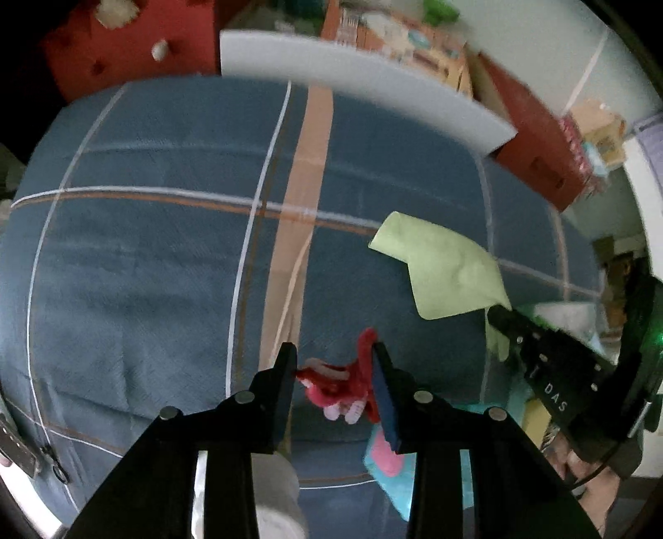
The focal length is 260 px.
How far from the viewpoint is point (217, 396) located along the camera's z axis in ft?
0.49

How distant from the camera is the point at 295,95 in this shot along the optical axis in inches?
7.79

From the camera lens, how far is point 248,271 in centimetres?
16.6

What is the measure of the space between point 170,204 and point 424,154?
24.1 centimetres

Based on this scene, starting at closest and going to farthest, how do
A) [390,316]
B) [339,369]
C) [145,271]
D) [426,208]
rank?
[339,369] < [145,271] < [390,316] < [426,208]

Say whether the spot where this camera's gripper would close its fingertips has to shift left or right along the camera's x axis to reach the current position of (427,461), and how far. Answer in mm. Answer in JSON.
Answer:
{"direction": "right", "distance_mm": 24}

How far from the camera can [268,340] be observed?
164 millimetres

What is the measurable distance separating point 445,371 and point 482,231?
0.497 ft

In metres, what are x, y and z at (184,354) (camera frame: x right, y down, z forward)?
(-0.098, 0.046, 0.147)

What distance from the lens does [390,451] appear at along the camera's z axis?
0.14 m

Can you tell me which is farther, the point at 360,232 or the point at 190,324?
the point at 360,232

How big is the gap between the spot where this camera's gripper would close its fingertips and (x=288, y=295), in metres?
0.06

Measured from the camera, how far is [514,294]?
23.8 centimetres

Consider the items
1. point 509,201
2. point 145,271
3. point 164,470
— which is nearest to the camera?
point 164,470

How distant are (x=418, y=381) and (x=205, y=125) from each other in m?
0.28

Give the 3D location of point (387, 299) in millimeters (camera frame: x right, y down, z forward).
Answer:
(44, 11, 192)

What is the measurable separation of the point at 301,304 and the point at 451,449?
13.6cm

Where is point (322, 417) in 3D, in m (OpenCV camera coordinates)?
(-0.006, 0.097, 0.170)

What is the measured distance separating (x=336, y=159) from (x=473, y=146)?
0.846 feet

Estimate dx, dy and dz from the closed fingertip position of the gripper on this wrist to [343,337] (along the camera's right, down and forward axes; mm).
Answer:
(9, 2, 48)

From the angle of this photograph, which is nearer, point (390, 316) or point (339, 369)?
point (339, 369)

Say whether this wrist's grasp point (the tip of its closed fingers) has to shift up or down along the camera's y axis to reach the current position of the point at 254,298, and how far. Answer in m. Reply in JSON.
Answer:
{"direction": "up", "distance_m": 0.026}

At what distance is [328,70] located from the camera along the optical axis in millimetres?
213

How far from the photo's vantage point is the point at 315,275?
0.18 metres

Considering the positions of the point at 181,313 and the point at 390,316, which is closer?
the point at 181,313

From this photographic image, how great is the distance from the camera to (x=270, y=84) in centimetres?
19.3

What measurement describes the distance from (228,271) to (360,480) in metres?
0.20
